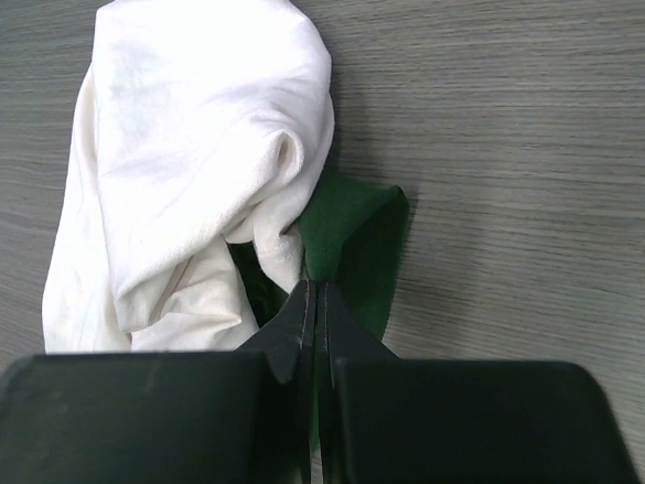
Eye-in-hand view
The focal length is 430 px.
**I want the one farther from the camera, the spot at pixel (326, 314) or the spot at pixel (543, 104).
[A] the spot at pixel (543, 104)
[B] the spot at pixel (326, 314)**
A

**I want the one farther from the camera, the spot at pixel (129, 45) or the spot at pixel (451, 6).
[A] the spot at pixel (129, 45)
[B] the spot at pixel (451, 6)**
A

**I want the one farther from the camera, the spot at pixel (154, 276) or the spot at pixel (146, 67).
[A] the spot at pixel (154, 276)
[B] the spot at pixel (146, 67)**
B

